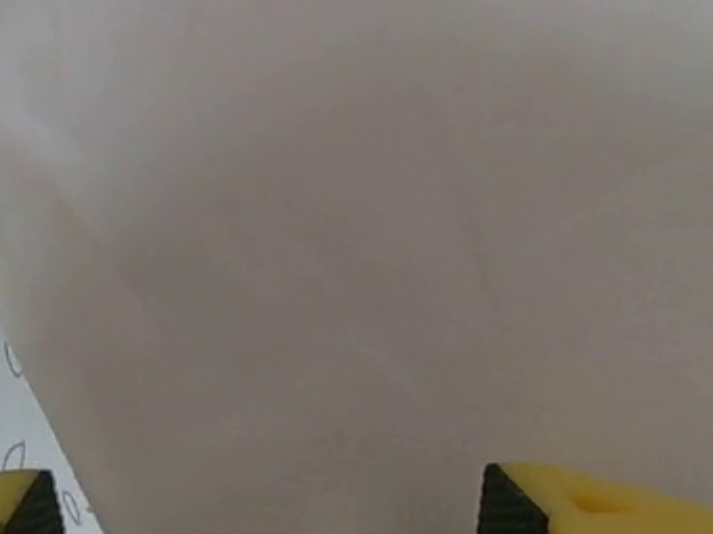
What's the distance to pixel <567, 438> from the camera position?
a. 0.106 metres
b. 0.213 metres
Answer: a.
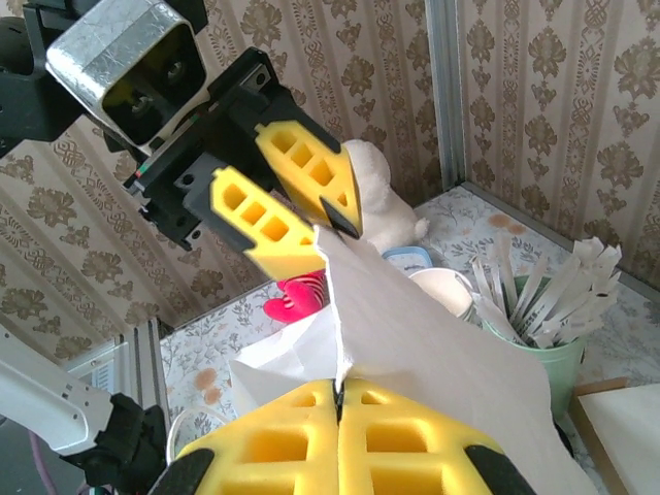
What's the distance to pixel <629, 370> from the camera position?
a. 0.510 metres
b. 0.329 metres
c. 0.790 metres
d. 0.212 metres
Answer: a.
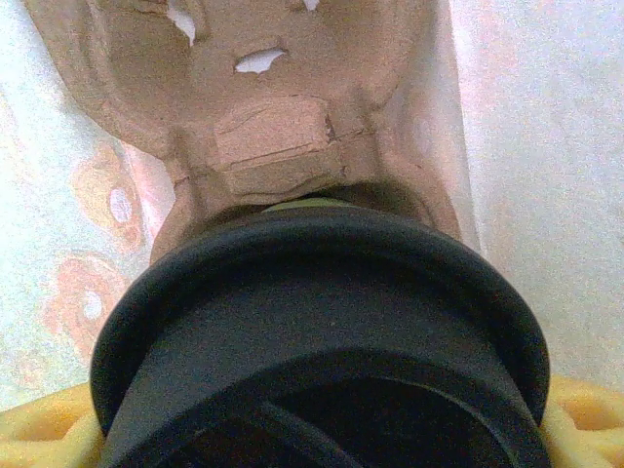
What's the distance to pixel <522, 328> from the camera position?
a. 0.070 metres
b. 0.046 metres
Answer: a.
